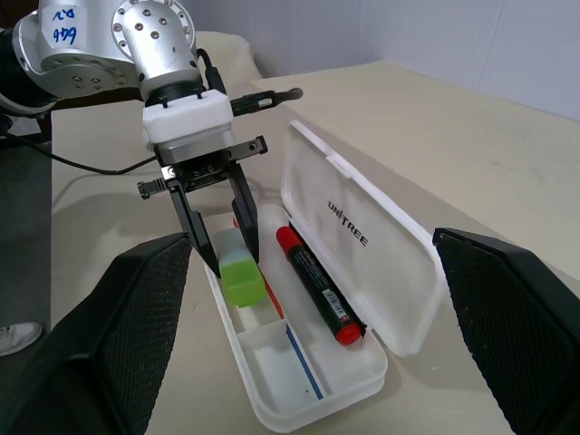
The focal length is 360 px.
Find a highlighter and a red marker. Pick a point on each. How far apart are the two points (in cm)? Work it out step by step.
Highlighter: pixel (241, 277), depth ≈ 25.8 cm
Red marker: pixel (314, 283), depth ≈ 26.1 cm
Offset across the image ≈ 5.3 cm
Depth offset = 26.1 − 25.8 = 0.3 cm
Total distance = √(offset across the image² + depth offset²) = √(5.3² + 0.3²) = 5.3 cm
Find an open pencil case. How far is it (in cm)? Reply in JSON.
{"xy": [298, 390], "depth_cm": 21.6}
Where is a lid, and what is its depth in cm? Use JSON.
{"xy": [362, 227], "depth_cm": 24.5}
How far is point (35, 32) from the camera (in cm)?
25.3
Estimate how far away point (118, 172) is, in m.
0.439
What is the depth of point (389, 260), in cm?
22.5
